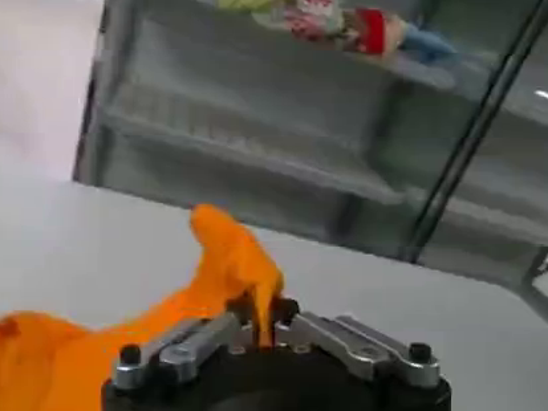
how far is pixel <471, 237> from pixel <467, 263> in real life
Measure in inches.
4.5in.

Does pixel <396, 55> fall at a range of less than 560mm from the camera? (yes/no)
No.

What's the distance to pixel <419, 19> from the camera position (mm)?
1506mm.

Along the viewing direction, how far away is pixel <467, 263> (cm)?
189.6cm.

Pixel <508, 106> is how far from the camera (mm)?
1197mm.

